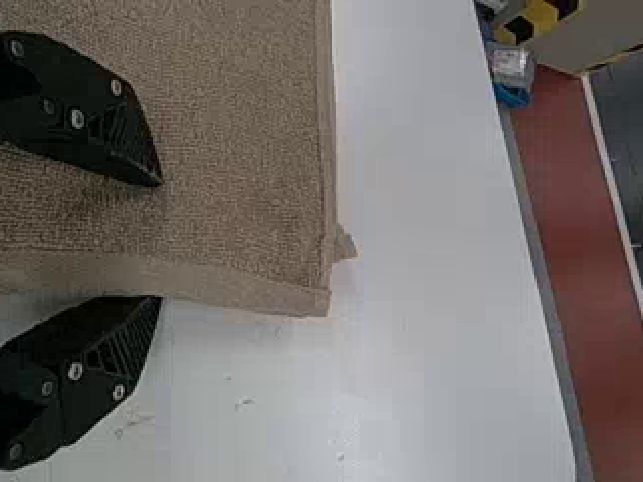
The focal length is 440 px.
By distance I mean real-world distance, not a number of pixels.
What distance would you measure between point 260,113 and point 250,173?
36 millimetres

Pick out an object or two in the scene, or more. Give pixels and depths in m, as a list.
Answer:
- towel [224, 131]: 0.214 m

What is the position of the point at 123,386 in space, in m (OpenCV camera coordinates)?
(-0.071, 0.052, 0.155)

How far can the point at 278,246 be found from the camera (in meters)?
0.218

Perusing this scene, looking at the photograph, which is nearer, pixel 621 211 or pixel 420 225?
pixel 420 225

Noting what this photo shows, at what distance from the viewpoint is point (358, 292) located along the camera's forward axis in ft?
0.855

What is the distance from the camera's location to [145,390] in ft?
0.606

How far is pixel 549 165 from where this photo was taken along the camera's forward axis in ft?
6.995

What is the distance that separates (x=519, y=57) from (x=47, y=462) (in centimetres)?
213.8

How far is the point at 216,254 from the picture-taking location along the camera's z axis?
7.78 inches

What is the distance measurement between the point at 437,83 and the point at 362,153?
4.39 inches

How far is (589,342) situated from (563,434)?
196.5 cm

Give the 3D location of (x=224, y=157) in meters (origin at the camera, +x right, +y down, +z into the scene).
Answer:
(-0.048, -0.041, 0.211)

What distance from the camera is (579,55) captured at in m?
2.249

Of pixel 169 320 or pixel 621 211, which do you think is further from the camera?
pixel 621 211

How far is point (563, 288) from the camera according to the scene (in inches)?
77.10

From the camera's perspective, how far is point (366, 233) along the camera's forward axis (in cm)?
27.3

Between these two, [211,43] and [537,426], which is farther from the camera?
[537,426]
